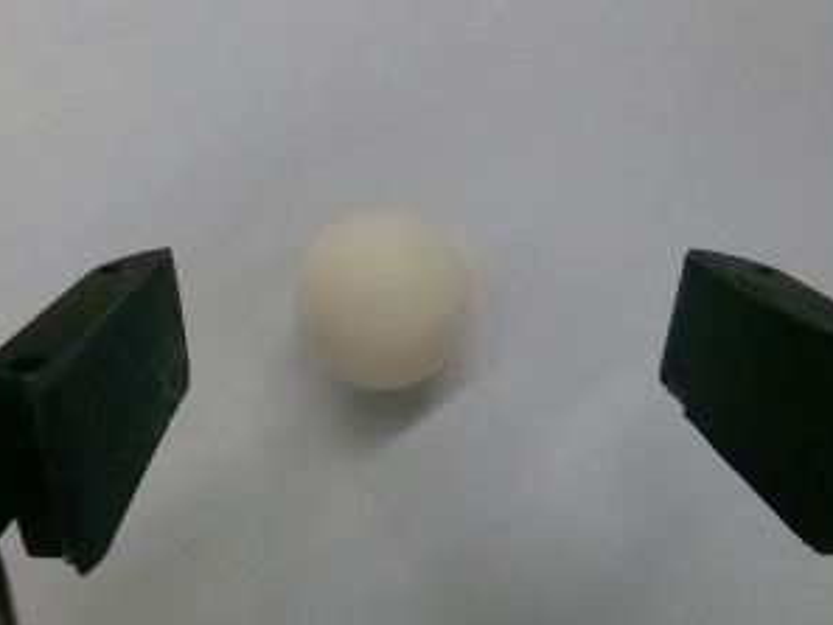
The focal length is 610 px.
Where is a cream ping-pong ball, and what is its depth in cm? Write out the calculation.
Location: (385, 276)
Edges: (295, 301), (469, 301)
Size in pixels = 469 − 295 = 174 px
Physical size ≈ 3.8 cm
Distance = focal length × physical size / size in pixels = 610 × 3.8 / 174 = 13.3 cm
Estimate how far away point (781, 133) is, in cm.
18.9
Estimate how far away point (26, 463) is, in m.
0.07
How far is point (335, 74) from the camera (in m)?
0.19
